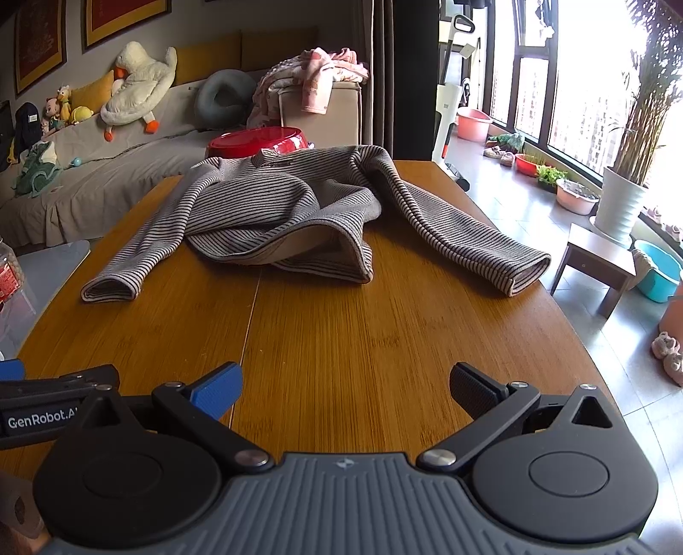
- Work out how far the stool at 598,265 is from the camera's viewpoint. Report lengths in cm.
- 93.1 centimetres or so.
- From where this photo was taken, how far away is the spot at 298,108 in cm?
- About 81.1 centimetres.
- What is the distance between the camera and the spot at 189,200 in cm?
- The depth is 32.2 centimetres.
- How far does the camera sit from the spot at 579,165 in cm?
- Roughly 190.1 centimetres.
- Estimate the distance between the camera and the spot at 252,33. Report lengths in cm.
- Somewhere near 120.2 centimetres.
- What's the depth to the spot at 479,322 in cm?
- It's about 23.8 centimetres away.
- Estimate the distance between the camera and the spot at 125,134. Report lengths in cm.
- Depth: 128.4 centimetres.
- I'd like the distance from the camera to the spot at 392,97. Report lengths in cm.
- Close to 99.1 centimetres.
